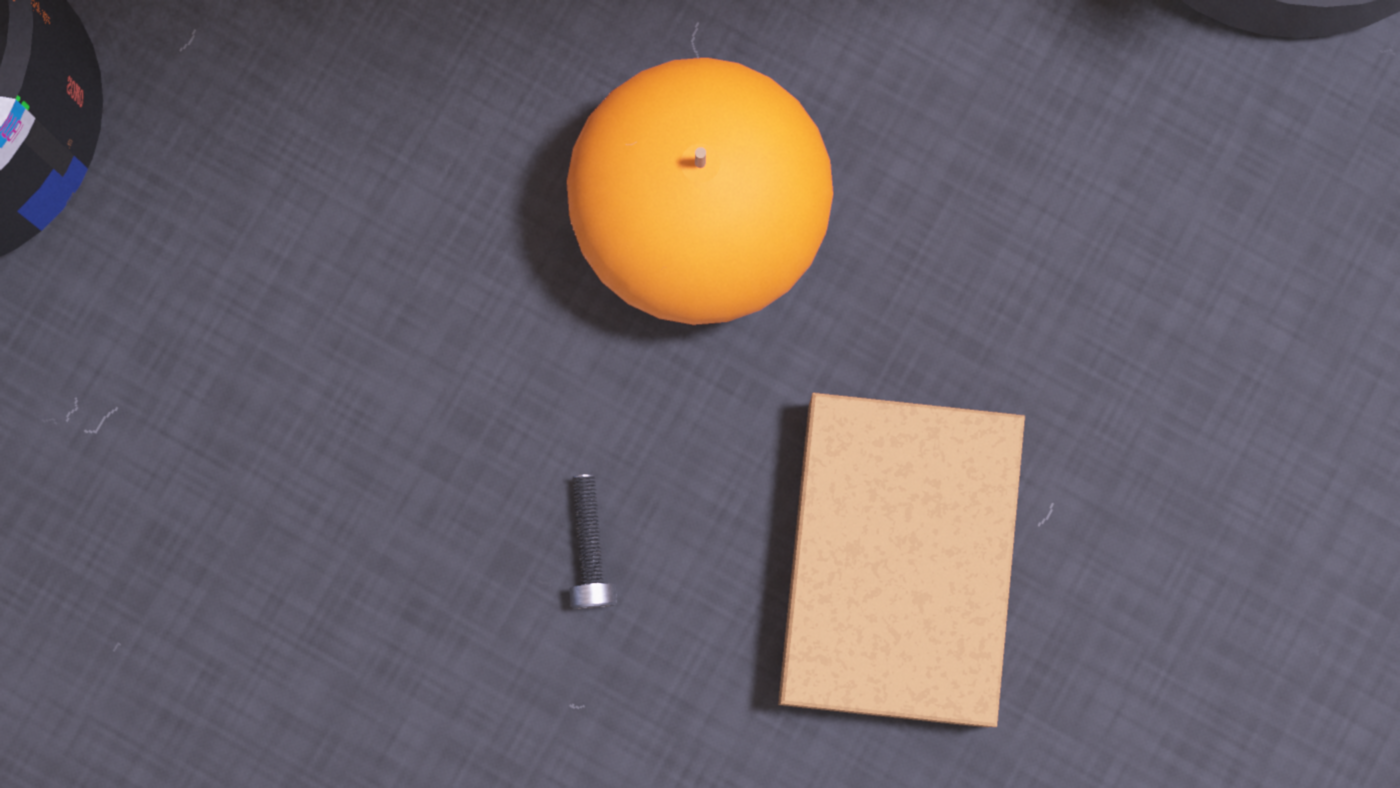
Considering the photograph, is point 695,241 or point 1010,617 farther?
point 1010,617

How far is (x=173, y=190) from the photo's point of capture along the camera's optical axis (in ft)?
2.080

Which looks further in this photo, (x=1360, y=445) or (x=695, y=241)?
(x=1360, y=445)

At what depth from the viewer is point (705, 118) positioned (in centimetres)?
57.8

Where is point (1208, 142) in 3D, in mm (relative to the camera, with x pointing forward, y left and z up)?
(637, -130, 64)

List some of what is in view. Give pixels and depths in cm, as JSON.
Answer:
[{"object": "bolt", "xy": [589, 550], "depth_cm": 61.4}]

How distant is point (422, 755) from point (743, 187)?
16.2cm

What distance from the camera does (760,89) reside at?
0.587 m

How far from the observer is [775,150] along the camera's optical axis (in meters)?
0.580

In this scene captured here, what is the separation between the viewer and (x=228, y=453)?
0.625 metres

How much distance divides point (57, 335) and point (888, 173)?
21.4 centimetres

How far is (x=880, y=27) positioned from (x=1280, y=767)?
211 mm

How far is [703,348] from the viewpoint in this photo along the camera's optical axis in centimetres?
62.9

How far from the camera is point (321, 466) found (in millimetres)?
624

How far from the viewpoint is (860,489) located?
0.604m

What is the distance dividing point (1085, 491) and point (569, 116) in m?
0.161

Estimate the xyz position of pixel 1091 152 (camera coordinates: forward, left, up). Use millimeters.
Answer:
(637, -100, 62)
